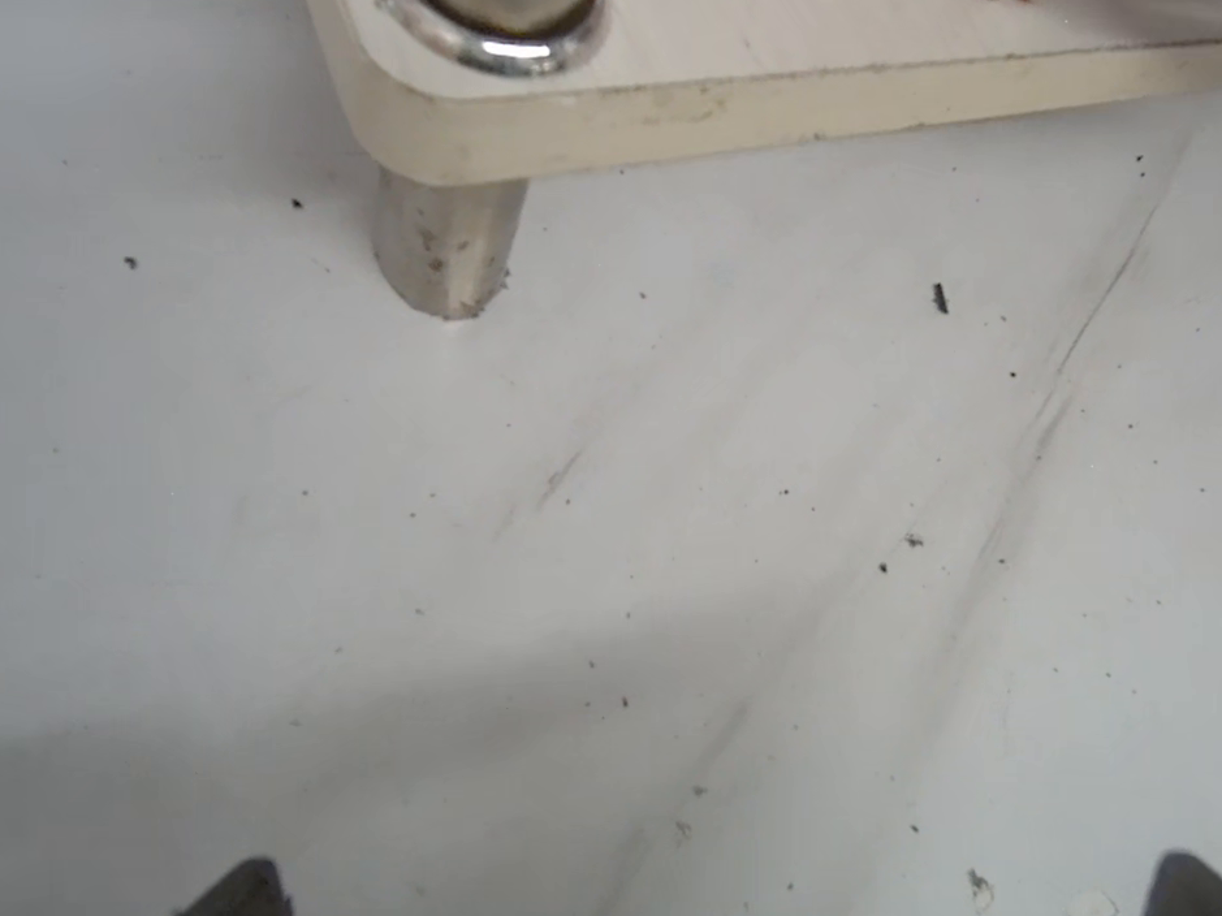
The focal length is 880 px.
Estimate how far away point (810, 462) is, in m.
0.187
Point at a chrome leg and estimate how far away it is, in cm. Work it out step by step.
Location: (443, 234)
Endpoints: (372, 242), (508, 251)
Size in pixels = √((508 − 372)² + (251 − 242)²) = 136 px
Physical size ≈ 2.5 cm
Distance = focal length × physical size ÷ size in pixels = 880 × 2.5 ÷ 136 = 16.2 cm
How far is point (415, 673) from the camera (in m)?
0.142
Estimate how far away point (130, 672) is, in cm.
12.7
